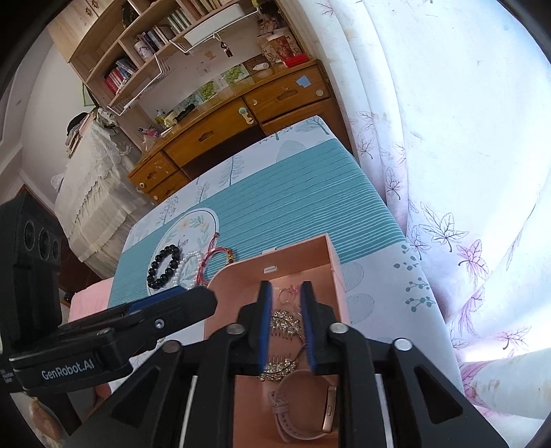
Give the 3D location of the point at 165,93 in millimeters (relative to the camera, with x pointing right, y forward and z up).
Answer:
(-839, 1049, 1010)

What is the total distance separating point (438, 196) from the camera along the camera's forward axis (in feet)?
0.806

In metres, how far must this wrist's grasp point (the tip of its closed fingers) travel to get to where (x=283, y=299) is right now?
0.085

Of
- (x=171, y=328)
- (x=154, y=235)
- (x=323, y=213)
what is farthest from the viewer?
(x=154, y=235)

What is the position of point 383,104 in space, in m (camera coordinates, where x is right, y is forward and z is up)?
(0.194, 0.322, 0.260)

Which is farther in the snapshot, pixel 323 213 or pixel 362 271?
pixel 323 213

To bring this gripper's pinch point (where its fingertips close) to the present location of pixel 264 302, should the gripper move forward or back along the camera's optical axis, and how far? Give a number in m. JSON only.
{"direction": "back", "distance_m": 0.029}

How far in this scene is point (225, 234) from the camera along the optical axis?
31.7 centimetres

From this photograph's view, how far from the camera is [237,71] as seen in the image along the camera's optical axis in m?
1.023

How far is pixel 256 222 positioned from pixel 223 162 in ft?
0.870

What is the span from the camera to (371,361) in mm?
59

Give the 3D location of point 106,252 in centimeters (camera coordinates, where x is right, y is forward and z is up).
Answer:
(-154.6, 133.7, -12.9)

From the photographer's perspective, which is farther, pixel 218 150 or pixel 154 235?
pixel 218 150

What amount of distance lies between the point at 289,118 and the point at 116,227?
4.414ft

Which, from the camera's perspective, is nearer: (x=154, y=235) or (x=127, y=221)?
(x=154, y=235)

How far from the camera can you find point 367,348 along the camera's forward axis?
0.214 feet

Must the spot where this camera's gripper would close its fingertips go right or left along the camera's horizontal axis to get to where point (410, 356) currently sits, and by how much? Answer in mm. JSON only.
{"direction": "right", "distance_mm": 45}

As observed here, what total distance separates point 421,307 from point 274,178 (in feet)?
0.936

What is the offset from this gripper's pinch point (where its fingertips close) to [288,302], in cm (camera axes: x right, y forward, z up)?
(0.2, 7.7, -2.9)

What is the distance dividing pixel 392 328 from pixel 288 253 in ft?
0.380

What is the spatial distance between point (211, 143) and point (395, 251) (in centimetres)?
96.9

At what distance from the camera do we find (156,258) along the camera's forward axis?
1.187ft

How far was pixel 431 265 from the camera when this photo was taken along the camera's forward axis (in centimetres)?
36.2

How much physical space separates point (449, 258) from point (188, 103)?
1622mm

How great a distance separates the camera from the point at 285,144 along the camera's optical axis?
39.5 centimetres

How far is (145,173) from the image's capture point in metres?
0.971

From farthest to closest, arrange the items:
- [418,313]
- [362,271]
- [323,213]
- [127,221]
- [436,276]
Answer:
[127,221]
[436,276]
[323,213]
[362,271]
[418,313]
